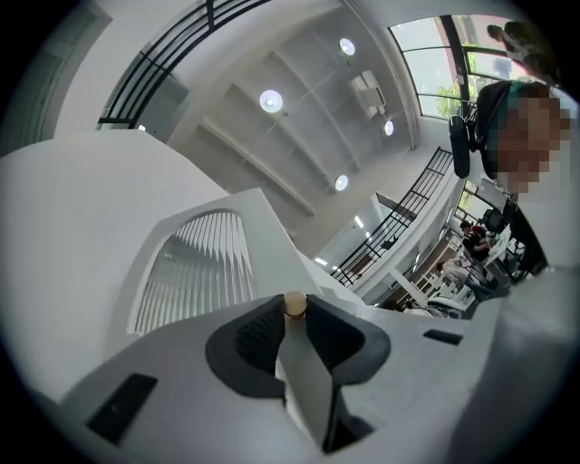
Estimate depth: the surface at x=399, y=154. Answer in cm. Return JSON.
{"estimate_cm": 483.4}
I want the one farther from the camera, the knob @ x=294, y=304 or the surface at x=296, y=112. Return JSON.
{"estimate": "surface at x=296, y=112"}
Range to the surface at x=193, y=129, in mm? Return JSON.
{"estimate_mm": 2631}
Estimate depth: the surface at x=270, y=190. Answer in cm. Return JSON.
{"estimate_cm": 475.4}
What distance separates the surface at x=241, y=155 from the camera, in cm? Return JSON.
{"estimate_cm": 373.3}
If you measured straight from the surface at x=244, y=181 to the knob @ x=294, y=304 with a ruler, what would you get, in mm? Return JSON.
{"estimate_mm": 4720}
